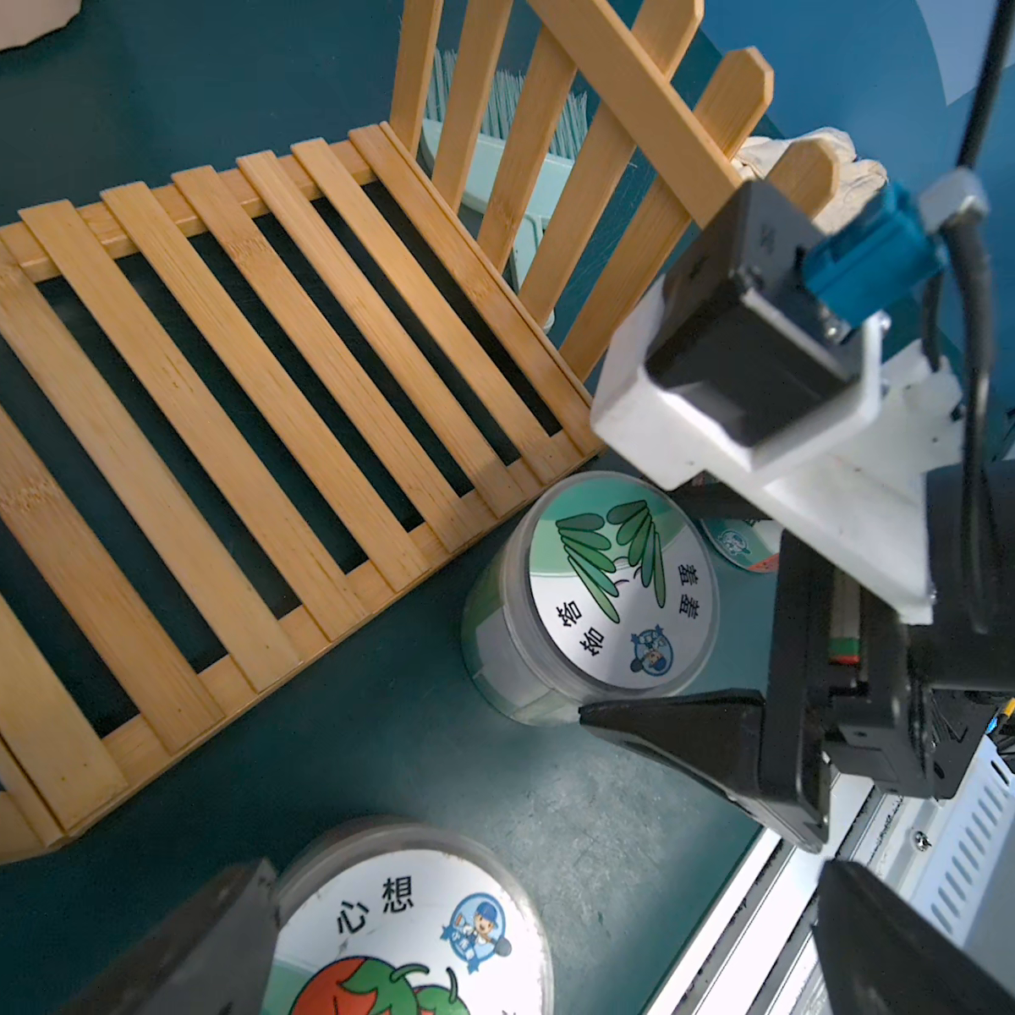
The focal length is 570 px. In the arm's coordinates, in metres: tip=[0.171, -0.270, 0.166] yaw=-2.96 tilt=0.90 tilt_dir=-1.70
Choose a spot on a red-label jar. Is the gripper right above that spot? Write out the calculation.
Red-label jar: at (414, 932)
Where the gripper would land: (448, 842)
Gap right in the image ≈ -0.008 m
Gap up in the image ≈ -0.020 m
Image right, in the arm's axes = (cos(yaw), sin(yaw)) = (cos(-2.96), sin(-2.96)) = (-0.984, -0.181)
Image up, in the arm's axes = (-sin(yaw), cos(yaw)) = (0.181, -0.984)
Move = gap right * image right + gap up * image up = -0.008 * (-0.984, -0.181) + (-0.020) * (0.181, -0.984) = (0.004, 0.021) m
Target = tip + move = (0.171, -0.270) + (0.004, 0.021) = (0.175, -0.249) m
Length of the move = sqrt(0.004^2 + 0.021^2) = 0.021 m
Lined up (within 0.02 m)? 0.021 >= 0.02, so no
